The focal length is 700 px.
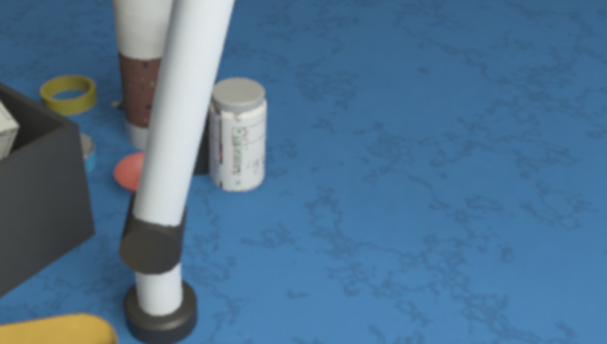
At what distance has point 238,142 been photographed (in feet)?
2.975

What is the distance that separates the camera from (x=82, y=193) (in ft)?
2.696

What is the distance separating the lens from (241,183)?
37.29 inches

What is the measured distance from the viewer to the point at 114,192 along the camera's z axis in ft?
3.097

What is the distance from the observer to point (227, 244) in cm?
87.6

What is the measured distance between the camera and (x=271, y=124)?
1.105 meters

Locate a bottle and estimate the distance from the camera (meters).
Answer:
[141, 32], 0.912 meters
